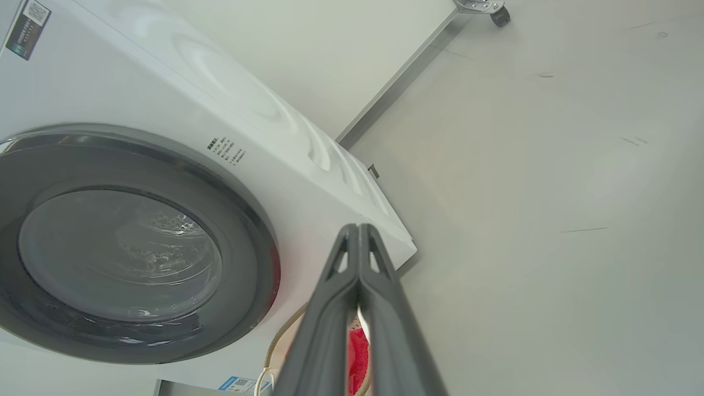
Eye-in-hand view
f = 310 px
> Depth reading at the spot at pixel (673, 136), in metres? Roughly is fine.
0.44 m
> From where this photo was taken, how far away is the spot at pixel (296, 129), in metres? Roughly is fine.
0.66 m
> Depth estimate for the spot at pixel (391, 72), please. Measure in metres. Roughly is fine.
1.08 m
> Looking at this photo, what's the depth of the spot at pixel (589, 306), in metres? Roughly is fine.
0.40 m
> Give the depth of the spot at pixel (441, 116) relative to the camera. Measure in metres. Roughly is fine.
0.91 m
> What's the 3D distance the spot at pixel (432, 258) to the spot at pixel (391, 72), in metres? Roughly is fine.
0.70 m
